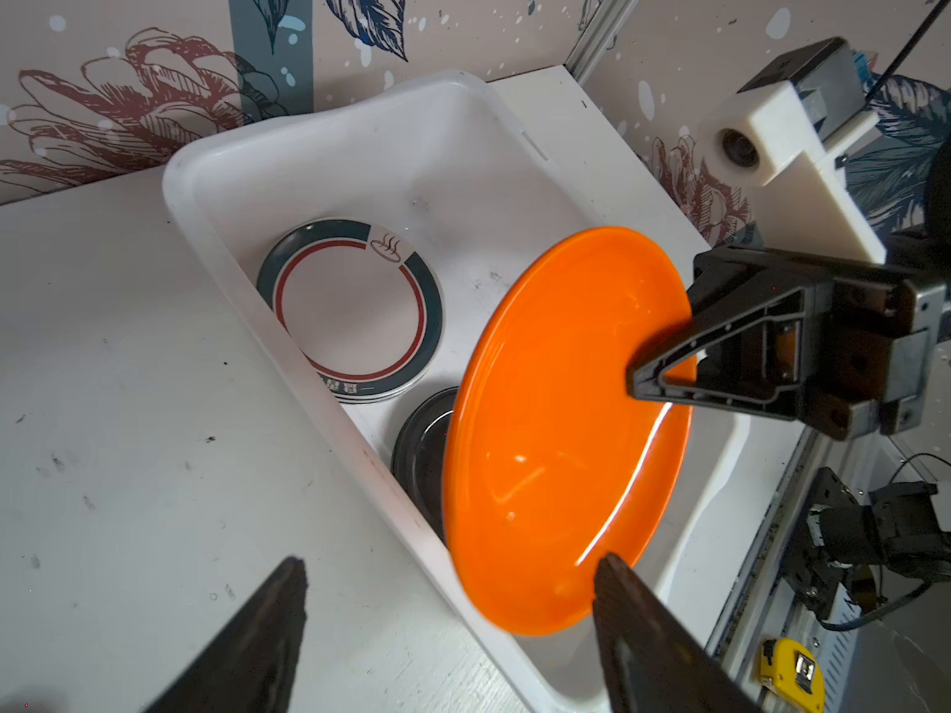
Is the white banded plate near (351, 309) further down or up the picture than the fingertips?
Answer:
up
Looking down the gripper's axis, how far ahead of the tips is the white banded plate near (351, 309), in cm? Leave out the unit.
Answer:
31.8
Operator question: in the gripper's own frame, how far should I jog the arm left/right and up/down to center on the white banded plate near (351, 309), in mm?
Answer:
left: 91; down: 74
